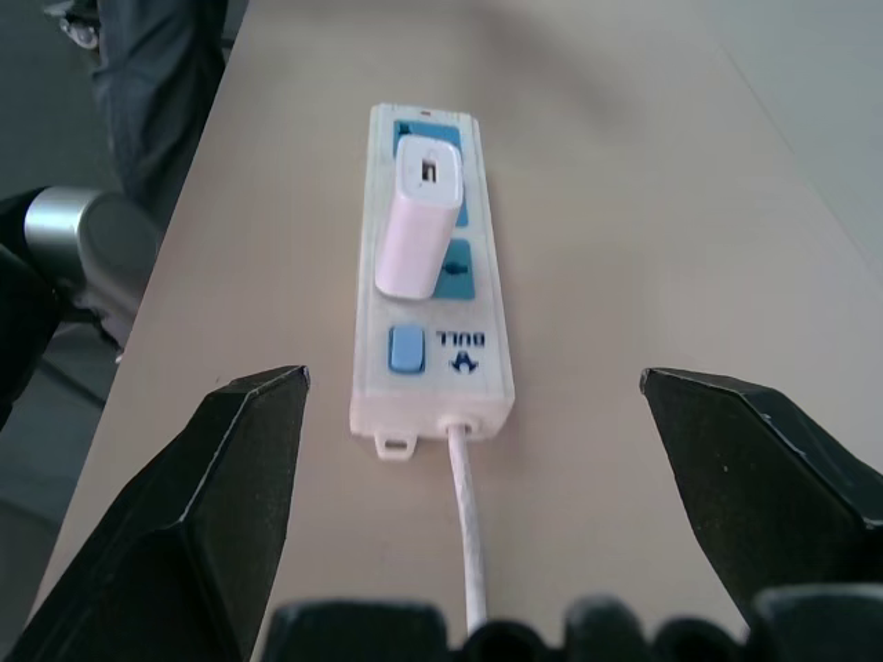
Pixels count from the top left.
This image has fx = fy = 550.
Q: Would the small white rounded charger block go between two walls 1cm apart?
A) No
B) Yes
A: A
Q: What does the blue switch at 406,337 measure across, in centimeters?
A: 1.2cm
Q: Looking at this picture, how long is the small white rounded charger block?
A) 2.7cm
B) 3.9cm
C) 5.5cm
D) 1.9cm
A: C
